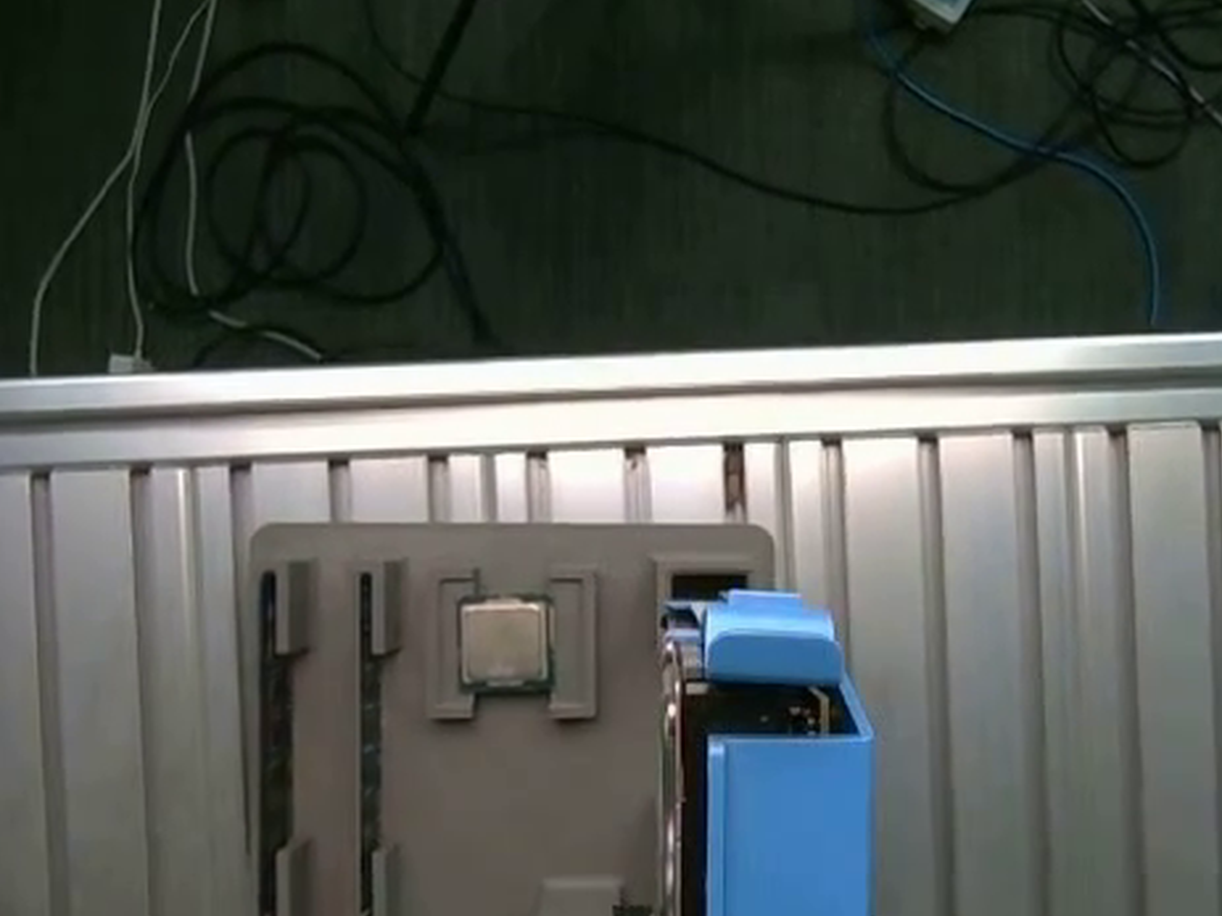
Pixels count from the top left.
Relative to the chip at pixel x=500, y=642, the disk at pixel x=779, y=772 is on the right in the image.
The vertical direction in the picture that takes the chip at pixel x=500, y=642 to the grey fixture tray at pixel x=526, y=801 is down.
from the camera's view, the disk at pixel x=779, y=772 is, relative to the grey fixture tray at pixel x=526, y=801, on the right.
the depth move for the disk at pixel x=779, y=772 to reach the grey fixture tray at pixel x=526, y=801, relative to the camera, is farther
the depth move for the chip at pixel x=500, y=642 to reach the disk at pixel x=779, y=772, relative to the camera, is closer
